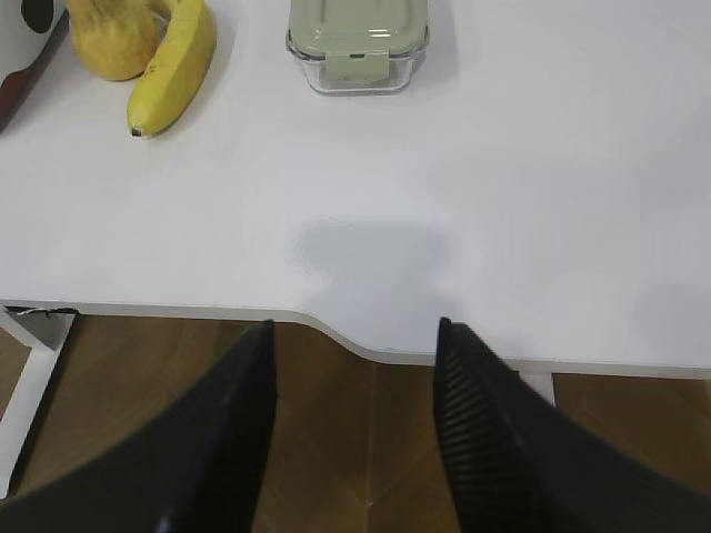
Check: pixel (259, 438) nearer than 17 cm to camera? yep
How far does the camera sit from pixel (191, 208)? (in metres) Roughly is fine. approximately 0.39 m
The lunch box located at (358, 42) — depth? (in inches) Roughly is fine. approximately 15 in
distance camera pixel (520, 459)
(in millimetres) approximately 70 mm
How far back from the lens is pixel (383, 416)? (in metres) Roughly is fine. approximately 1.12 m
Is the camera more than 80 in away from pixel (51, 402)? nope
